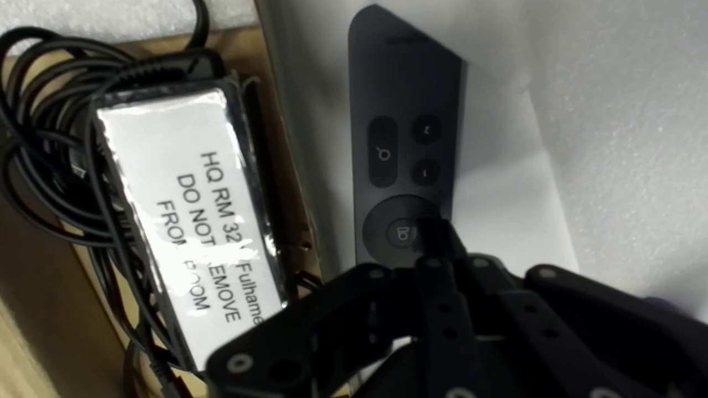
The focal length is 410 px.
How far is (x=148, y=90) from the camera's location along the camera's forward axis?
4.84 inches

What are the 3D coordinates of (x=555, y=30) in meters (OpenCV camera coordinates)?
(0.079, -0.068, 0.160)

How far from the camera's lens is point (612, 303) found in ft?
0.347

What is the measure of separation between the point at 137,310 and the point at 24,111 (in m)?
0.097

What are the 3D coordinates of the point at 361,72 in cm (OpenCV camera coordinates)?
(0.2, -5.2, 16.5)

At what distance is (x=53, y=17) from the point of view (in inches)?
5.74

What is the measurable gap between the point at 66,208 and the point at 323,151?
10.5 cm

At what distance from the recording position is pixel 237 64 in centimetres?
16.0

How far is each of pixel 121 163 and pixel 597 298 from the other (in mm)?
144

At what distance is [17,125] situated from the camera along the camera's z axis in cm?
14.5

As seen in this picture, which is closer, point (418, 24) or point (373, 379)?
point (373, 379)

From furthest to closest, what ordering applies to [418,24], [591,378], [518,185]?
[518,185] → [418,24] → [591,378]

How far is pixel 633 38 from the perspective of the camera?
0.162 metres

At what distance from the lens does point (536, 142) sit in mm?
182

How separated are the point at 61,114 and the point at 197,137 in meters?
0.071

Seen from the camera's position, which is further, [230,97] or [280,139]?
[280,139]

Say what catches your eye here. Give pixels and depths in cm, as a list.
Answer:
- black power adapter (188, 221): 13.7 cm
- remote (406, 83): 16.7 cm

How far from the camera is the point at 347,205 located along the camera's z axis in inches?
7.55
